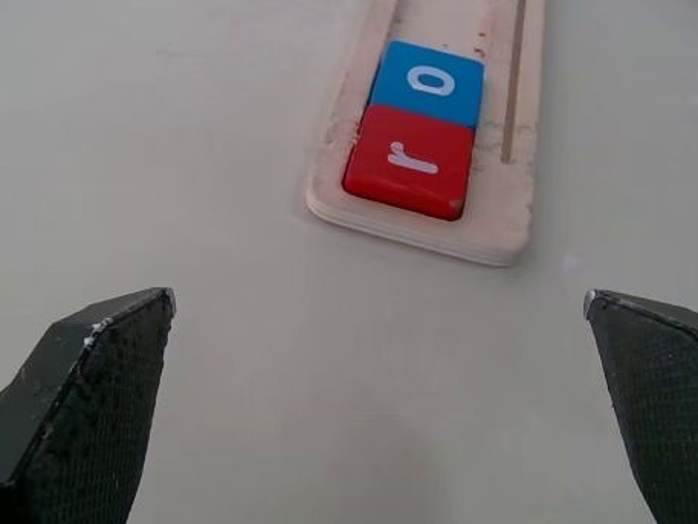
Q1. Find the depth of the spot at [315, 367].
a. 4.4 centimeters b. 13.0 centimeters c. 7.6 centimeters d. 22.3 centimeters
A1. b.

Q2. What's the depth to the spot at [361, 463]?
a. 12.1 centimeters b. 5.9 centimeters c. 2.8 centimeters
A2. a.

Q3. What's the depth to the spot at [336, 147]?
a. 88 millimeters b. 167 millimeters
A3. b.

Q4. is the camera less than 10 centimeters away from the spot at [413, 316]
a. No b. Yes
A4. a.

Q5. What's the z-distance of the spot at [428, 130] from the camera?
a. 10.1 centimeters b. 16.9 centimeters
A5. b.

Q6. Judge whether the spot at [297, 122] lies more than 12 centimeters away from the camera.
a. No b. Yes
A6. b.

